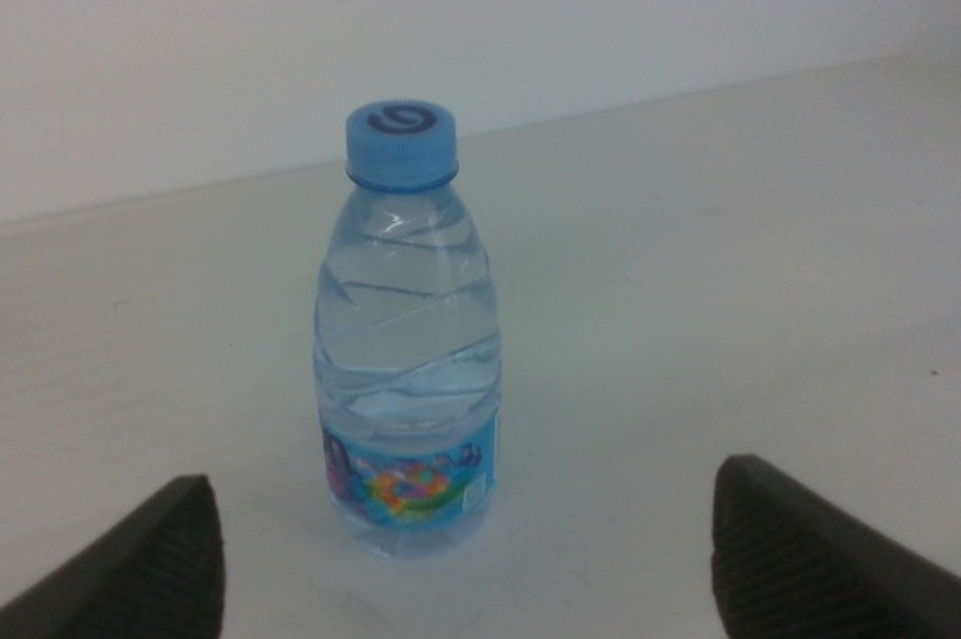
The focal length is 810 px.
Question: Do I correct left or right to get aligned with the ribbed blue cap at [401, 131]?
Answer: left

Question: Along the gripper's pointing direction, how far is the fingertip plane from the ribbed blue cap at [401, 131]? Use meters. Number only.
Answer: 0.130

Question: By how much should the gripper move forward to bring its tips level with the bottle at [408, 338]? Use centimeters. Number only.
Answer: 12.9

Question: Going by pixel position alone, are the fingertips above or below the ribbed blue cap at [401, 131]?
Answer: below

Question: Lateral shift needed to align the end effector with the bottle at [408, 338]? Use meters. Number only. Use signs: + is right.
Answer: -0.016

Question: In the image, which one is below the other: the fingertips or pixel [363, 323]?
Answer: the fingertips

